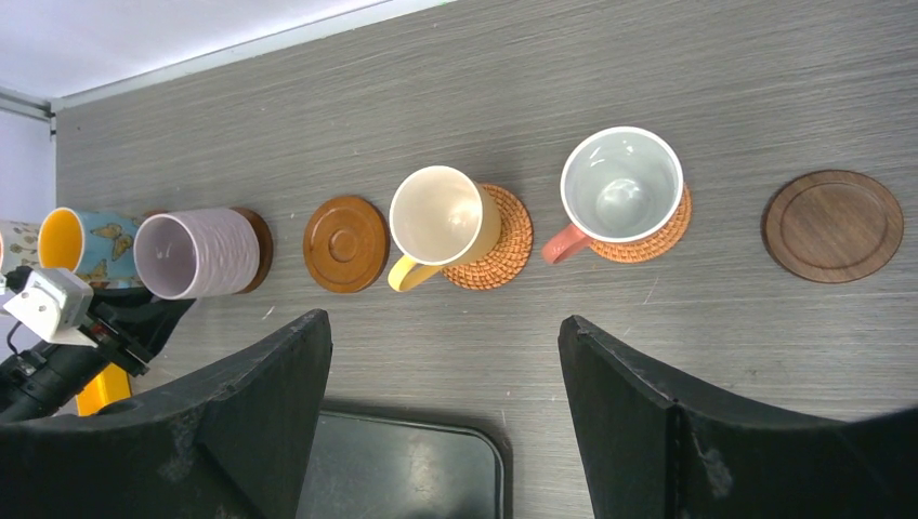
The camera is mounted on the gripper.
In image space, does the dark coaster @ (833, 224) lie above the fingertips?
yes
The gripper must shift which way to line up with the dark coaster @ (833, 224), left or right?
right
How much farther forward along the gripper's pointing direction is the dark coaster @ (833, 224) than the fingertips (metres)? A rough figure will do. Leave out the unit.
0.18
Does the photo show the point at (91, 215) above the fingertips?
yes
